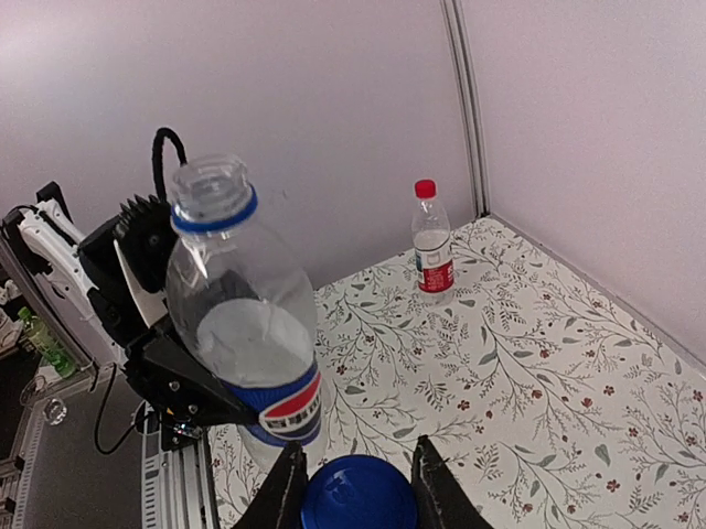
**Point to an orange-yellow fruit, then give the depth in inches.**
Can't see any orange-yellow fruit.

